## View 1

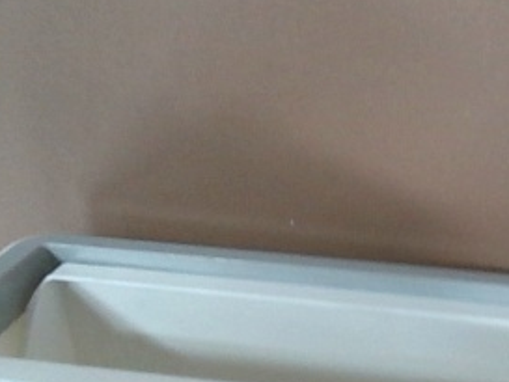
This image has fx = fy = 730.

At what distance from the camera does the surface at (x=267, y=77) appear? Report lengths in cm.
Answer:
26.6
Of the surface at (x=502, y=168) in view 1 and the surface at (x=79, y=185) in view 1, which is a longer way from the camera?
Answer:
surface at (x=79, y=185) in view 1
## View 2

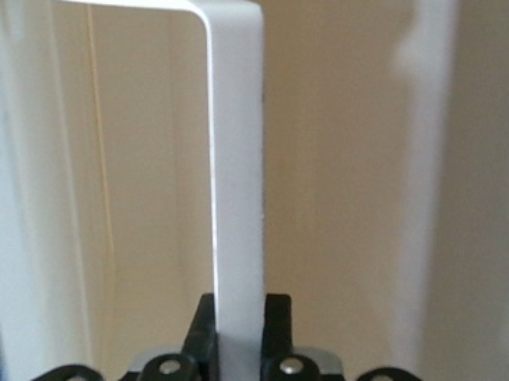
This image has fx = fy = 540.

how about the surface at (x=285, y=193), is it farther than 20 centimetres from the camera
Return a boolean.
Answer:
True
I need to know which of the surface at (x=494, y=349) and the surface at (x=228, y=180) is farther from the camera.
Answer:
surface at (x=494, y=349)
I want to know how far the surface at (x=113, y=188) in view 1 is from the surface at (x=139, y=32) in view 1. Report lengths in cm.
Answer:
6.3
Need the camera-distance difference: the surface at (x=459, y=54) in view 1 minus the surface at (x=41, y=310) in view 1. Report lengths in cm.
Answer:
-3.7
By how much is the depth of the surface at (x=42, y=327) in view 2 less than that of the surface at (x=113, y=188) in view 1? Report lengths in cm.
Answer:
12.8
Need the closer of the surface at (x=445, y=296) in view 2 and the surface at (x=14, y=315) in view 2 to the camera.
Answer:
surface at (x=14, y=315) in view 2
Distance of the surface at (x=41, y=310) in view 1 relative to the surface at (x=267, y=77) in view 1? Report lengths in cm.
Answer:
11.9
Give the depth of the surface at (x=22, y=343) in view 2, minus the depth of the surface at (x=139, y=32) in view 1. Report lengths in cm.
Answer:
-10.3
